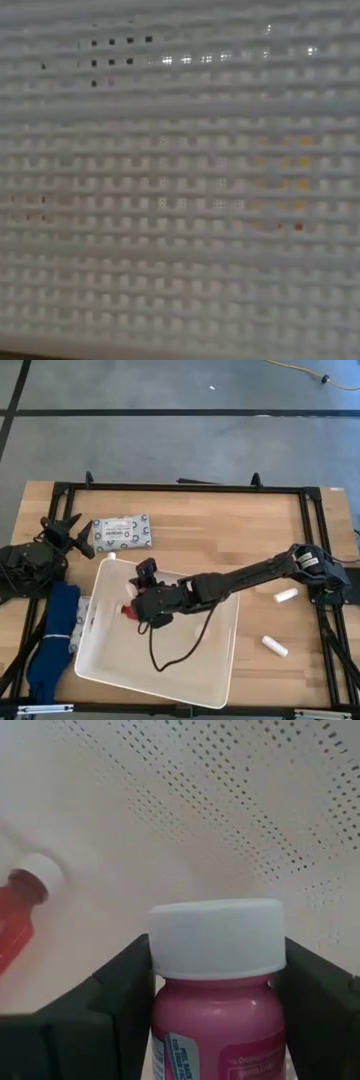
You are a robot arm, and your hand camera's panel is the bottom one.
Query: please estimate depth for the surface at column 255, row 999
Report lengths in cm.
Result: 7.8
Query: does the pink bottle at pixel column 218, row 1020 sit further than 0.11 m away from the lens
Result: No
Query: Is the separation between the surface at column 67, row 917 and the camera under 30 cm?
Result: Yes
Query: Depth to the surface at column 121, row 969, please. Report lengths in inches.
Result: 3.1
